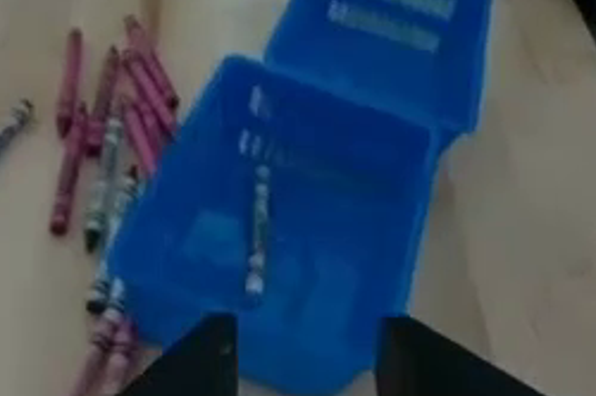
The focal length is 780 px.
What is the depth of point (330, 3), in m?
0.508
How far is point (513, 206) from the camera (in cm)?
43.8
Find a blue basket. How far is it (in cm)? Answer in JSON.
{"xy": [346, 153], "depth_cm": 40.1}
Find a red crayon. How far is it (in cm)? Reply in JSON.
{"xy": [82, 115], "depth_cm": 41.5}
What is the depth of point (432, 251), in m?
0.403
